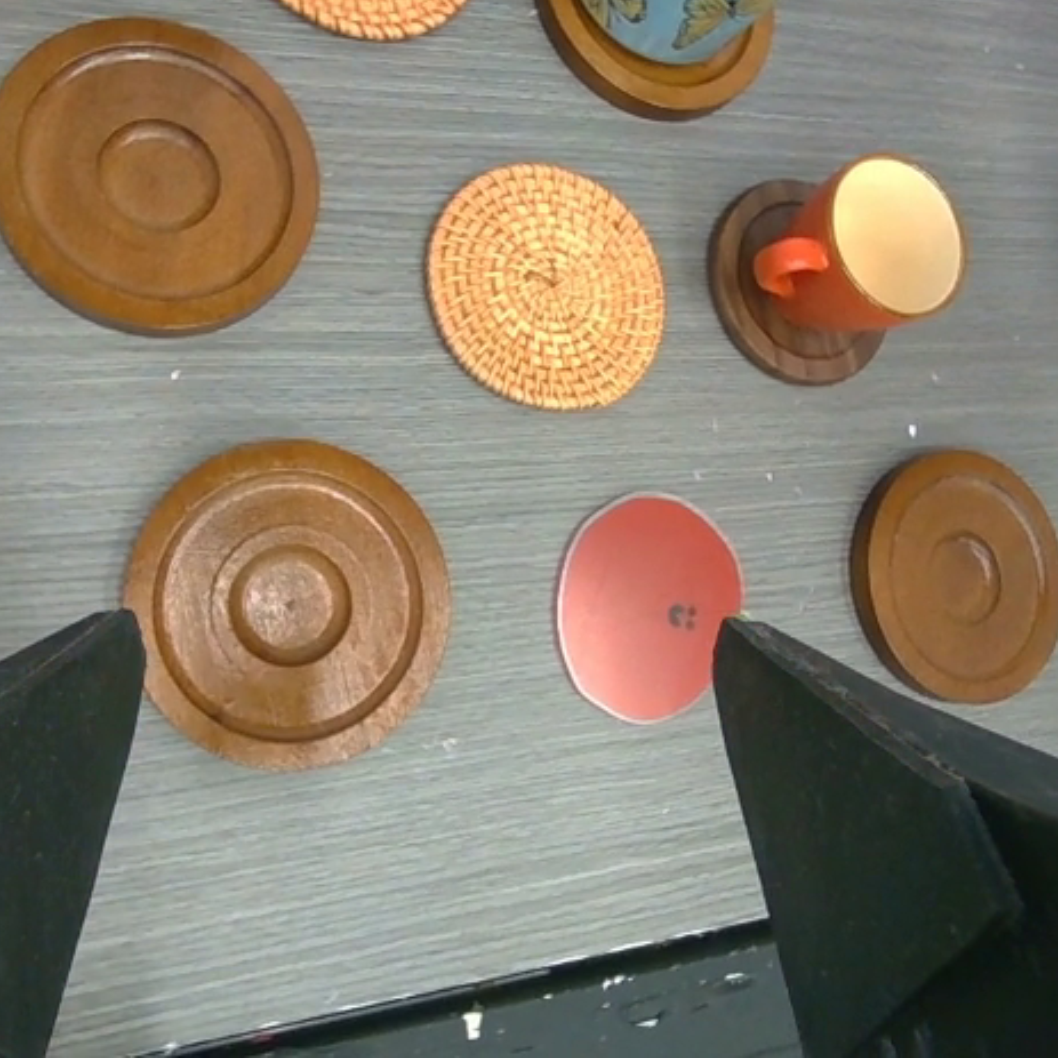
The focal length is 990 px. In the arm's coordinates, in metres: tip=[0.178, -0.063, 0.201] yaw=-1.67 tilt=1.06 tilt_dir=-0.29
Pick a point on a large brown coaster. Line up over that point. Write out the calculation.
Large brown coaster: at (286, 604)
Where the gripper would land: (252, 650)
Gap right in the picture ≈ 0.012 m
Gap up in the picture ≈ 0.015 m
Picture right, in the arm's axes = (cos(yaw), sin(yaw)) = (cos(-1.67), sin(-1.67)) = (-0.099, -0.995)
Picture up, in the arm's axes = (-sin(yaw), cos(yaw)) = (0.995, -0.099)
Move = gap right × picture right + gap up × picture up = 0.012 × (-0.099, -0.995) + 0.015 × (0.995, -0.099) = (0.014, -0.013) m
Target = tip + move = (0.178, -0.063) + (0.014, -0.013) = (0.192, -0.076) m
Length of the move = √(0.014² + (-0.013)²) = 0.019 m
Lined up before moving (within 0.02 m)? 0.019 < 0.02, so yes
